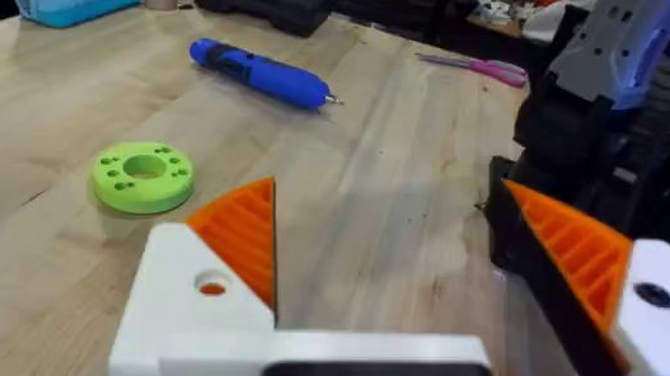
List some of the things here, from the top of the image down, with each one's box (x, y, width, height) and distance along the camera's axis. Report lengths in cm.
- blue electric screwdriver: [189, 38, 153, 71], 59.1 cm
- pink scissors: [417, 53, 111, 35], 82.7 cm
- green plastic ring: [92, 142, 101, 73], 43.7 cm

